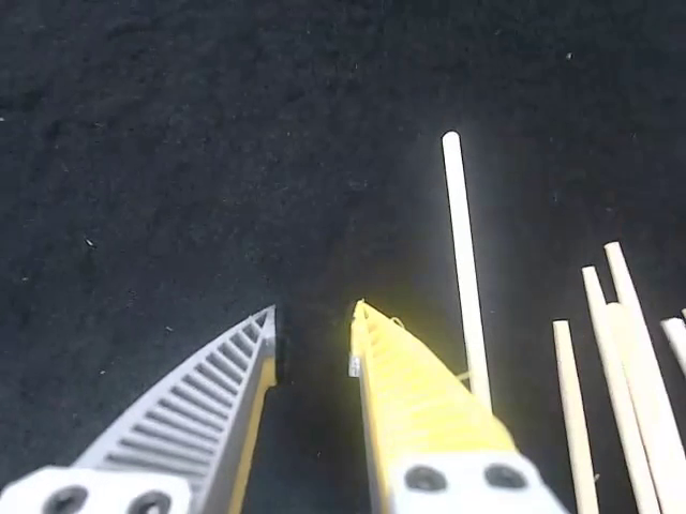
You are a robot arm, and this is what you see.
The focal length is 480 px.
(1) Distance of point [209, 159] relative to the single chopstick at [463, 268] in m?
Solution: 0.100 m
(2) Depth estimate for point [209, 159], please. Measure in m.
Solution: 0.177 m
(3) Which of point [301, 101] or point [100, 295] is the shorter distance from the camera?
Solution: Point [100, 295]
